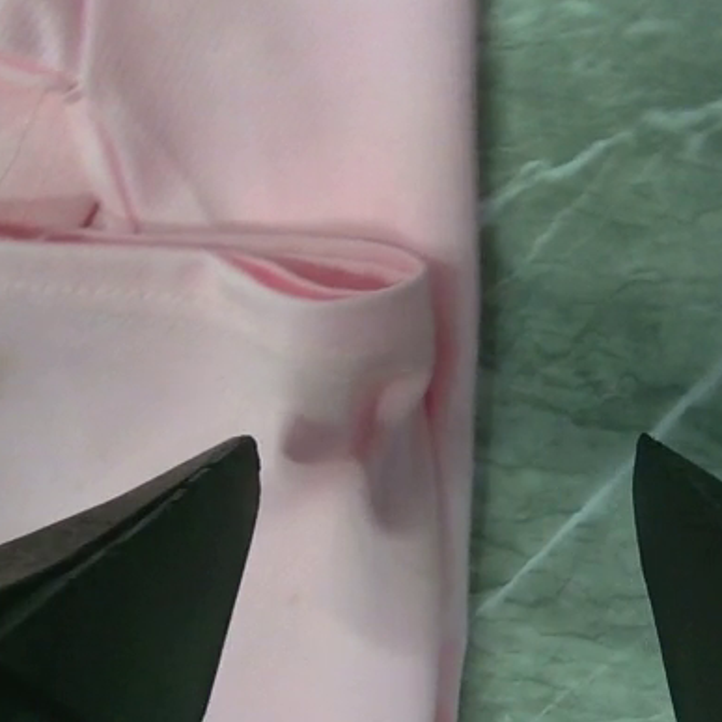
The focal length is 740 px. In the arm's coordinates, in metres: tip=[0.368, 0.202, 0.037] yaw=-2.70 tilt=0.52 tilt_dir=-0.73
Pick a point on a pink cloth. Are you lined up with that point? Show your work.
Pink cloth: at (165, 155)
Spot straight below the gripper: (458, 426)
Gap right in the image ≈ -0.065 m
Gap up in the image ≈ 0.055 m
Image right, in the arm's axes = (cos(yaw), sin(yaw)) = (cos(-2.70), sin(-2.70)) = (-0.904, -0.427)
Image up, in the arm's axes = (-sin(yaw), cos(yaw)) = (0.427, -0.904)
Move = gap right × image right + gap up × image up = -0.065 × (-0.904, -0.427) + 0.055 × (0.427, -0.904) = (0.082, -0.022) m
Goal = tip + move = (0.368, 0.202) + (0.082, -0.022) = (0.450, 0.180) m
Length of the move = √(0.082² + (-0.022)²) = 0.085 m
Lined up (within 0.02 m)? 0.085 ≥ 0.02, so no
